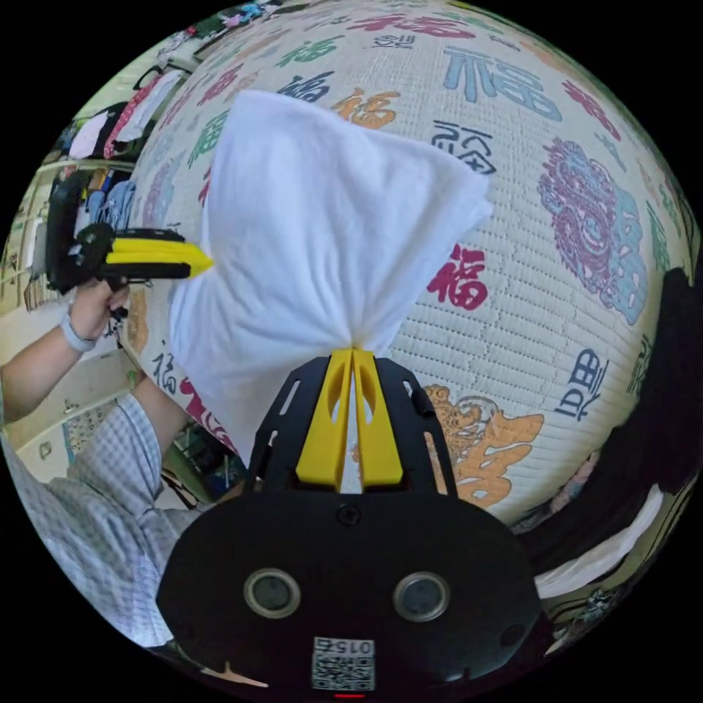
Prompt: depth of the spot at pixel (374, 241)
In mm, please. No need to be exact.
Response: 130 mm

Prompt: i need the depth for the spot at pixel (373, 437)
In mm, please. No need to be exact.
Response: 70 mm

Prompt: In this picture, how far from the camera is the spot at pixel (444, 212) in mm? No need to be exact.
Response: 109 mm

